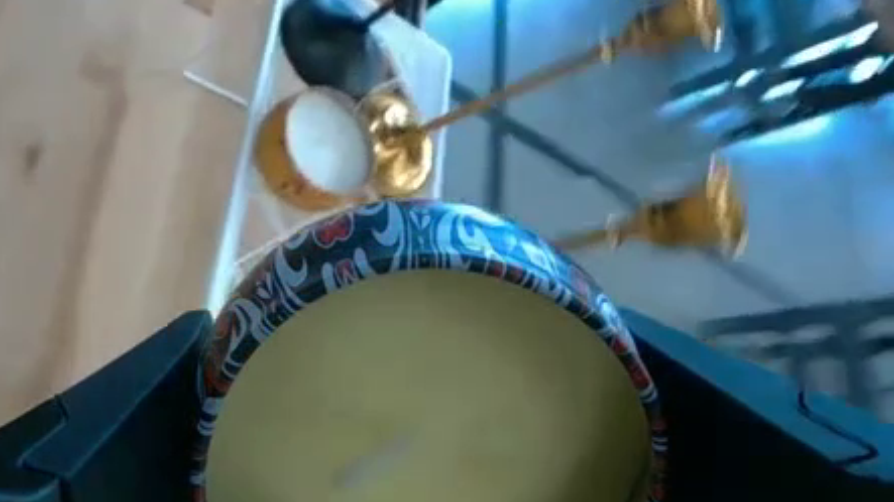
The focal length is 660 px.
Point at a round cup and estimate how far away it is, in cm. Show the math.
Pixel: (422, 418)
Edge pixels: (202, 400), (656, 400)
Span in the image = 656 - 202 = 454 px
True span ≈ 5.8 cm
Depth = focal length * true span / span in the image = 660 * 5.8 / 454 = 8.4 cm
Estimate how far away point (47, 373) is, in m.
0.392
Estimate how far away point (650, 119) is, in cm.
292.1
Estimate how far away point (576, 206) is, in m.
2.388
